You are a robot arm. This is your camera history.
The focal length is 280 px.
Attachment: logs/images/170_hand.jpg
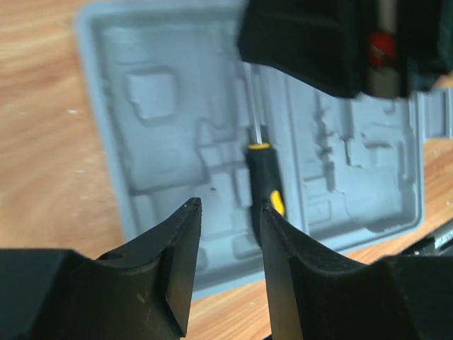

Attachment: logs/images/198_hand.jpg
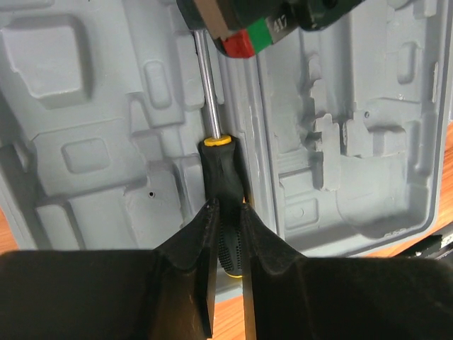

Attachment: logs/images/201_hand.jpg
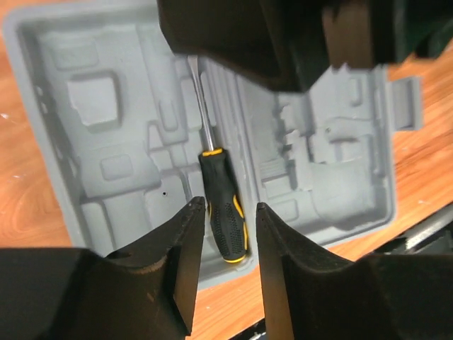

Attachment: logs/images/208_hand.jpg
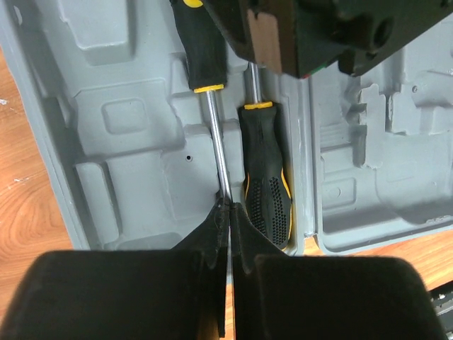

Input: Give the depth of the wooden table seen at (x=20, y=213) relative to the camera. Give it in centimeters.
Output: 14.9 centimetres
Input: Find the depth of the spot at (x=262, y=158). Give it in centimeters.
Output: 14.2 centimetres
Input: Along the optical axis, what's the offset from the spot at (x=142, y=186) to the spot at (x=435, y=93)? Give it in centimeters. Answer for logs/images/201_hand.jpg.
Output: 6.2 centimetres
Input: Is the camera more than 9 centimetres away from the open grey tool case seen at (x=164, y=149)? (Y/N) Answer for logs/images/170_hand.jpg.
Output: Y
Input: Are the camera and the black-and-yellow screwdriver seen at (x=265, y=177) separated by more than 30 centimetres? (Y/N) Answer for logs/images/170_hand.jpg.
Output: N
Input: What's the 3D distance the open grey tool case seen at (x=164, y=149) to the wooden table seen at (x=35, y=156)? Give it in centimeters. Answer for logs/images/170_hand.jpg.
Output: 8.3 centimetres
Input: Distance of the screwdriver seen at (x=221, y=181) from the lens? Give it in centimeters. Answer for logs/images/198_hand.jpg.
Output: 14.1 centimetres
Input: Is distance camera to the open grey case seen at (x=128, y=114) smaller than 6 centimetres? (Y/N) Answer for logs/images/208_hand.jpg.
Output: N
